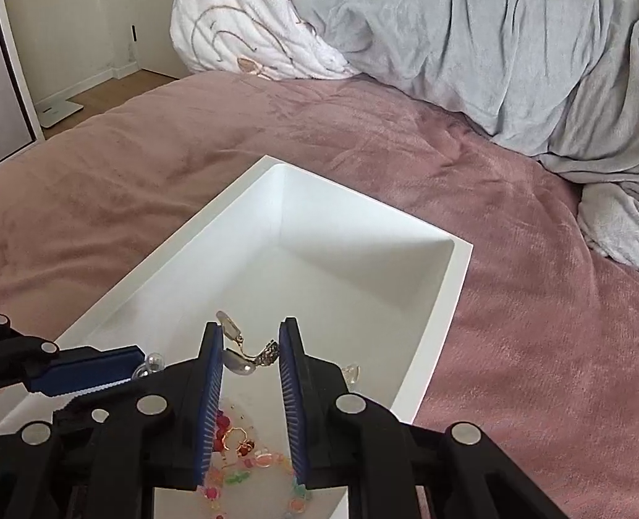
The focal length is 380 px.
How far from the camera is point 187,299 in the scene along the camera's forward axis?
0.27m

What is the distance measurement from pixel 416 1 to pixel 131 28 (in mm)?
2099

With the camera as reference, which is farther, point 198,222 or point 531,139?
point 531,139

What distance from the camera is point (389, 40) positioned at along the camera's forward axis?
1.614ft

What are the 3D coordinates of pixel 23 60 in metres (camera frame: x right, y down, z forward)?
(-1.493, -1.038, 1.316)

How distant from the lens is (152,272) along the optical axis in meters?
0.21

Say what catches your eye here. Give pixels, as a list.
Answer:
- pastel bead bracelet (253, 503)
- gold clip earring (243, 359)

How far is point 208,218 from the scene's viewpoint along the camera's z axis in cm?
25.1

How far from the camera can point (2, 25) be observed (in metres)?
0.82

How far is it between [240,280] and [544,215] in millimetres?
397

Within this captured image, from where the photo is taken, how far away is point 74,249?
0.31 metres

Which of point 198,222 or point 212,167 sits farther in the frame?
point 212,167

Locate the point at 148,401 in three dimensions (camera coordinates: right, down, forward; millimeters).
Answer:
(-36, 32, 74)

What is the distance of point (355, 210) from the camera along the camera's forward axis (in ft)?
0.98

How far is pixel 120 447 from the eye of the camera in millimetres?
58

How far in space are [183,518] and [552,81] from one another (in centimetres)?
65.3

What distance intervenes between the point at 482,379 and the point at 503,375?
0.02 m

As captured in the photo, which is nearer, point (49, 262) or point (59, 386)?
point (59, 386)
